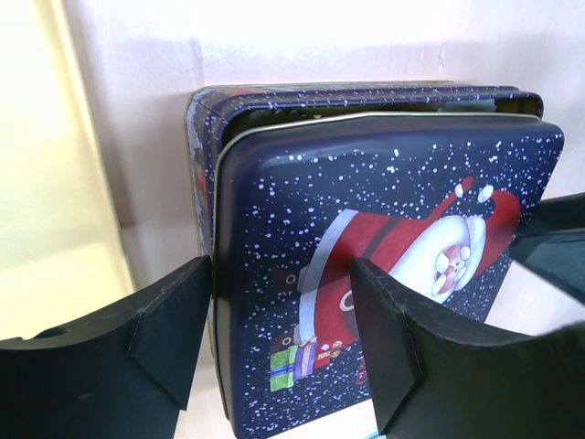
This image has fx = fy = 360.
### Estimate the true distance between the lid @ column 384, row 247 and the spot at column 501, row 332.
roughly 85 millimeters

### In terms of depth, which comes first from the camera: the spot at column 205, row 144 or the spot at column 127, row 239?
the spot at column 205, row 144

### How far away does the lid @ column 384, row 247 sit from the point where this was shot?
roughly 152 millimeters

